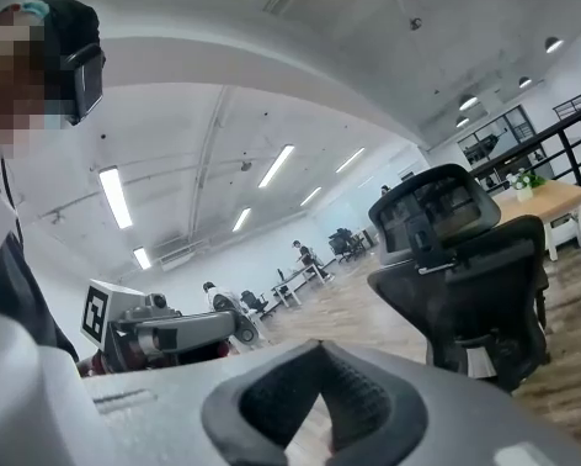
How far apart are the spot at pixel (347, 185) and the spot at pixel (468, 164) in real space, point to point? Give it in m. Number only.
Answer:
5.29
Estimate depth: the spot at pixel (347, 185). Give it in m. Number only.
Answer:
6.48
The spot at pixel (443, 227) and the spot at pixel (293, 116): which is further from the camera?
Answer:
spot at pixel (293, 116)
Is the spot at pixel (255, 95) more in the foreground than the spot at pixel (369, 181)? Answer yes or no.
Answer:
Yes.
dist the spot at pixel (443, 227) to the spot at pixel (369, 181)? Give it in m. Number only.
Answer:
6.43
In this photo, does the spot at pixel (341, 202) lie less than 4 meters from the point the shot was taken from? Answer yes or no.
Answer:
No.
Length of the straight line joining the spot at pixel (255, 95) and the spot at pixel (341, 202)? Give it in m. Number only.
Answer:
4.59
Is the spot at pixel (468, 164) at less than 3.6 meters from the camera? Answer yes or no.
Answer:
No.
